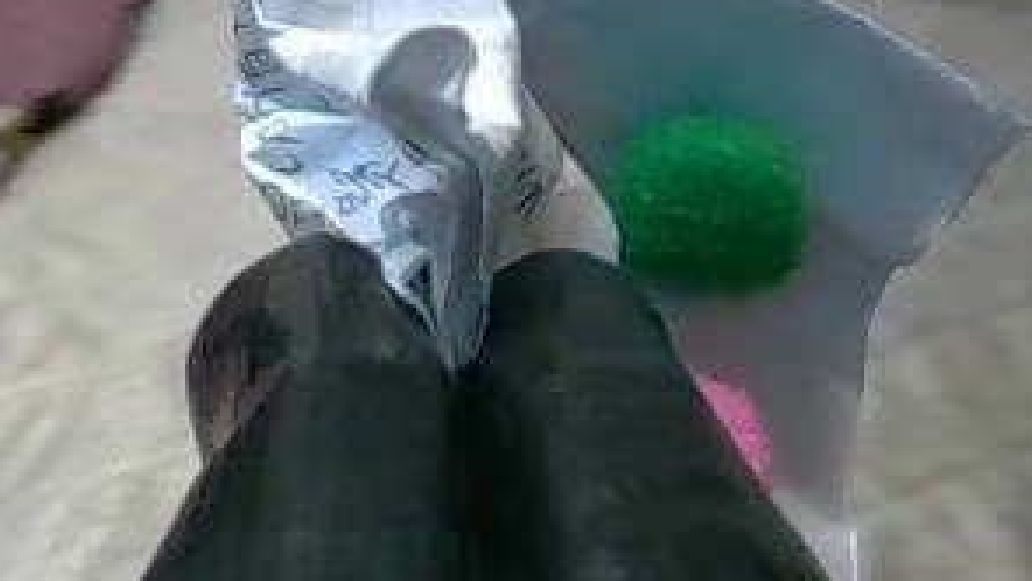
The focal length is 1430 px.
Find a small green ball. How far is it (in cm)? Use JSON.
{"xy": [711, 197], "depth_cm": 13.4}
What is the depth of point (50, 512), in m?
0.67
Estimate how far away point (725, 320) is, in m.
0.14
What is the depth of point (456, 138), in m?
0.09
